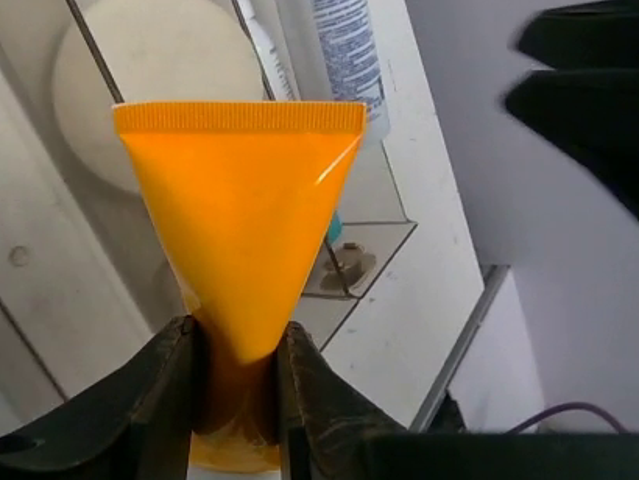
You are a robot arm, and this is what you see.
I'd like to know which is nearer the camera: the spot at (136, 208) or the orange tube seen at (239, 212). the orange tube seen at (239, 212)
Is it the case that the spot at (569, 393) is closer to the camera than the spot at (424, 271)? no
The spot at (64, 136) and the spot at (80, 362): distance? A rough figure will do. 0.10 m
